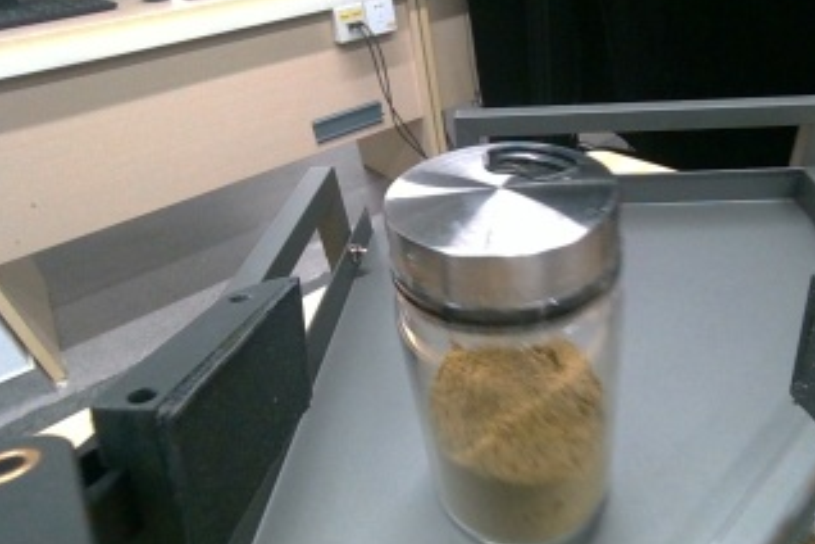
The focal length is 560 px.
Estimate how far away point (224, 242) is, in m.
1.790
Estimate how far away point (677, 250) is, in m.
0.295
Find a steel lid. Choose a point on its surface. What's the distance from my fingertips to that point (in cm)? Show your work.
Where the fingertips would meet: pixel (537, 304), depth ≈ 11.4 cm
Steel lid: pixel (498, 209), depth ≈ 12.9 cm
Ahead = object depth − fingertip depth = 12.9 − 11.4 = 1.5 cm
Right of the fingertips ≈ -0.8 cm
Down from the fingertips ≈ -2.1 cm
Total distance = √(ahead² + right² + down²) = √(1.5² + (-0.8)² + (-2.1)²) = 2.7 cm
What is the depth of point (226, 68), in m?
1.233
